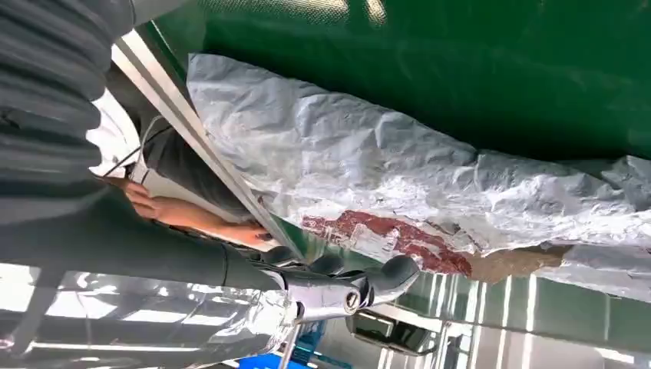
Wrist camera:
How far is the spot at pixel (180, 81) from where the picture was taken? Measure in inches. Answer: 8.7
